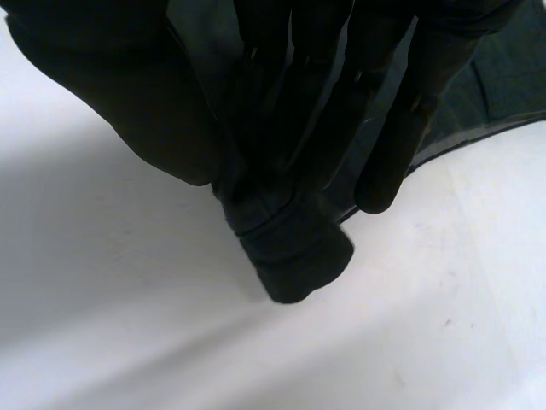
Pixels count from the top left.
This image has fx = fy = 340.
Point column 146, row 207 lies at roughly 17.1 centimetres from the camera.
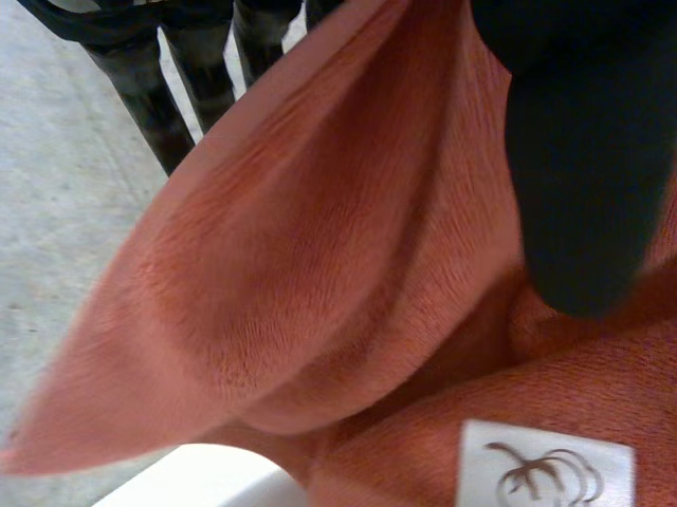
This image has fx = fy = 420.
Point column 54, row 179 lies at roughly 44.7 centimetres from the camera.
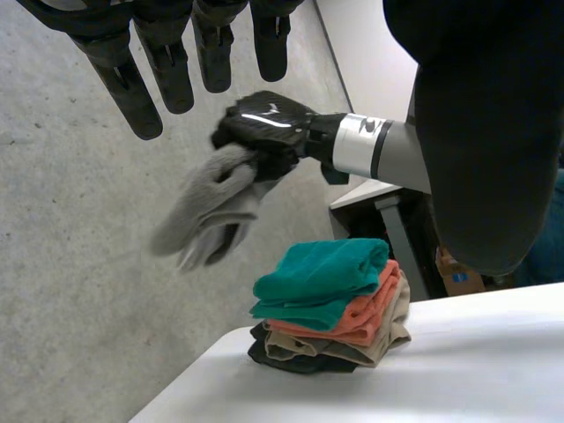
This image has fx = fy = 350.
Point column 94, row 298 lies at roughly 66.9 centimetres from the camera.
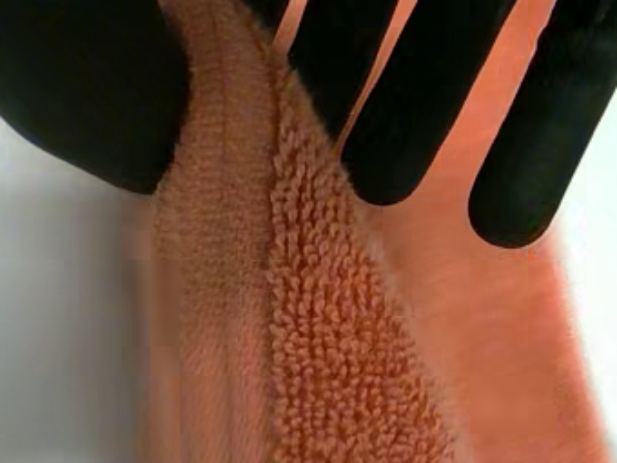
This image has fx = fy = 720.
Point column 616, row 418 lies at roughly 27.1 centimetres from the camera.
